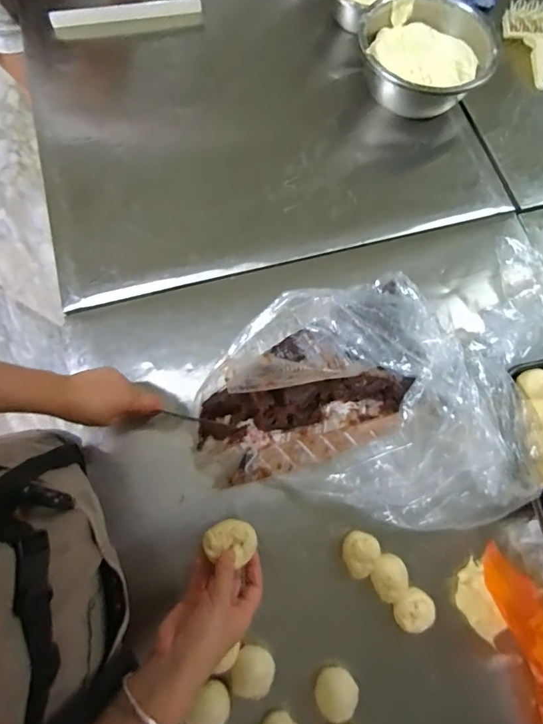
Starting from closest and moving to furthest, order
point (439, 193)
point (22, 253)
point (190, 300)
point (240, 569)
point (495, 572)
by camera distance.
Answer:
1. point (240, 569)
2. point (495, 572)
3. point (190, 300)
4. point (439, 193)
5. point (22, 253)

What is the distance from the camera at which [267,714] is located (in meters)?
0.586

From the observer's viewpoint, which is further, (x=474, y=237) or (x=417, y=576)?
(x=474, y=237)

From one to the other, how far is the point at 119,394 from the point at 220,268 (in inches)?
11.18

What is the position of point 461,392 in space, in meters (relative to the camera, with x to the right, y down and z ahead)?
(0.253, 0.039, 0.601)

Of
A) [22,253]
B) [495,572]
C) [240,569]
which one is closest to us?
[240,569]

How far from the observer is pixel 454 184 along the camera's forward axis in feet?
2.669

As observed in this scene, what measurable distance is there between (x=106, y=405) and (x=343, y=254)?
1.483 ft

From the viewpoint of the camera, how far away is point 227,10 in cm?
98.5

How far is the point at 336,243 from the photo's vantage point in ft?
2.504

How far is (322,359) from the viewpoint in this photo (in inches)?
24.96

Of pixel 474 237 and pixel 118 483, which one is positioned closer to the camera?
pixel 118 483

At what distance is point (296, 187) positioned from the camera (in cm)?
78.1

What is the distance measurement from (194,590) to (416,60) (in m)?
0.951

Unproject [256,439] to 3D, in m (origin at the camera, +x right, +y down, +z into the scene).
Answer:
(-0.022, 0.109, 0.654)

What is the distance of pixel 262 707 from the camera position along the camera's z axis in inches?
23.58

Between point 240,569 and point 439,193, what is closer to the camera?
point 240,569

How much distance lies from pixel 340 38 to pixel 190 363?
826mm

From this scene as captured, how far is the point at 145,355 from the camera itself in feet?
2.290

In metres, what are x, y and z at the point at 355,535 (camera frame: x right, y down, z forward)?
(0.113, 0.233, 0.622)

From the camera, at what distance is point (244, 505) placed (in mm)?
657

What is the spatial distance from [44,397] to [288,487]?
13.50 inches

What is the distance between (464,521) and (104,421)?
1.586 feet
